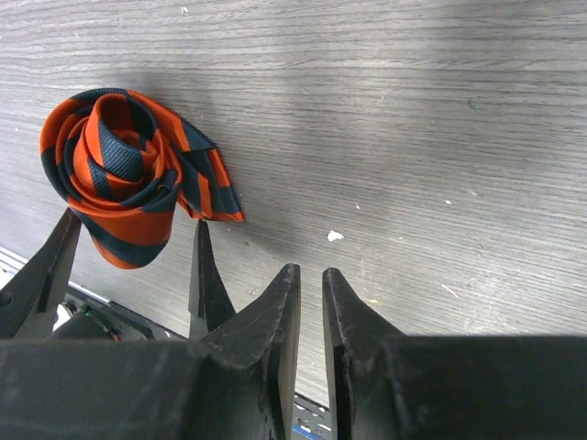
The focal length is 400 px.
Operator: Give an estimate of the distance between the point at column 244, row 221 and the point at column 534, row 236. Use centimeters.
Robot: 16.1 centimeters
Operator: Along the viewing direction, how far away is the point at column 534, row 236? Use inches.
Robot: 6.0 inches
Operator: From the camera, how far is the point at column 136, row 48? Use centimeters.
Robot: 21.9 centimeters
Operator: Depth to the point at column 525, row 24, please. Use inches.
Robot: 4.6 inches
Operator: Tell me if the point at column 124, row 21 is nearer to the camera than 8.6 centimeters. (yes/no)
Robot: no
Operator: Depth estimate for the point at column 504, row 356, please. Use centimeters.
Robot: 3.2 centimeters
